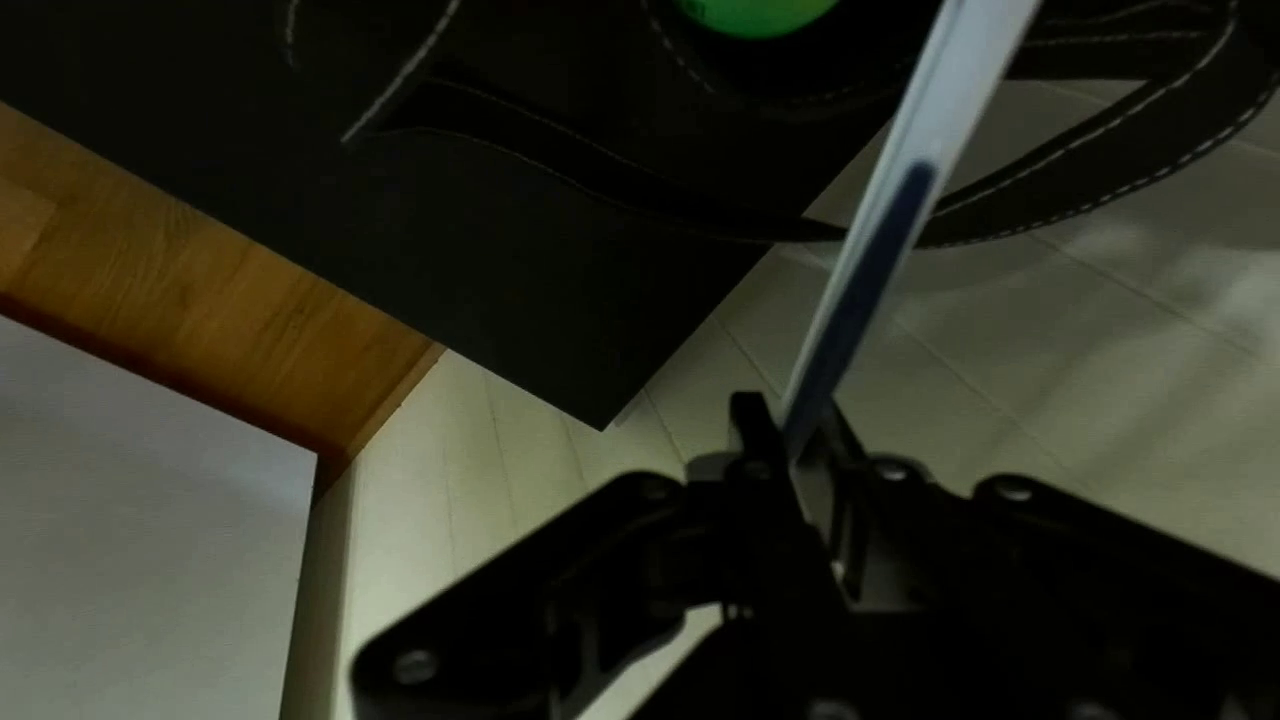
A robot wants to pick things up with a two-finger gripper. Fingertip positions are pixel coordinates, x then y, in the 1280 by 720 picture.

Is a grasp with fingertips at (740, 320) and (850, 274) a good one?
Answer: No

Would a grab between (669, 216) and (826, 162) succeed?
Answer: No

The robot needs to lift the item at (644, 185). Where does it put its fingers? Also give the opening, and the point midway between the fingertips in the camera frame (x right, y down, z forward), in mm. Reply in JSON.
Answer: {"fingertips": [[702, 256], [850, 201]], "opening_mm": 69, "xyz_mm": [56, -57, 312]}

